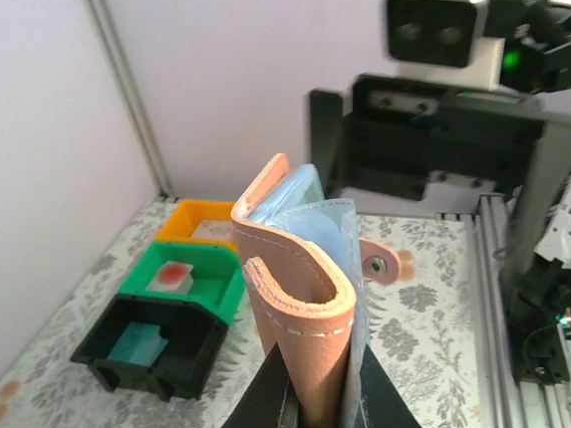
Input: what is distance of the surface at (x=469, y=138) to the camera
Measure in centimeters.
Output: 21.3
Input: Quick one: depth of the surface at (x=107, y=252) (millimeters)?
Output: 896
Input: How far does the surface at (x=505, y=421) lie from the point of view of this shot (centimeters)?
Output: 52.7
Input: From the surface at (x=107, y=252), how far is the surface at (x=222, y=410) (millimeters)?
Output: 448
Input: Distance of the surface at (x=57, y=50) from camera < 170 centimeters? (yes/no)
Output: yes
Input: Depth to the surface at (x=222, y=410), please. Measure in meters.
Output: 0.598
